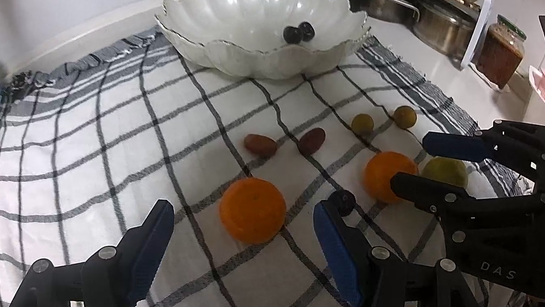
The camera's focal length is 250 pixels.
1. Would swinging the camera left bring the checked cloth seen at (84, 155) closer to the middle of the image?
Yes.
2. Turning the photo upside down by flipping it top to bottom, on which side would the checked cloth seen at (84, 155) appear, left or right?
Left.
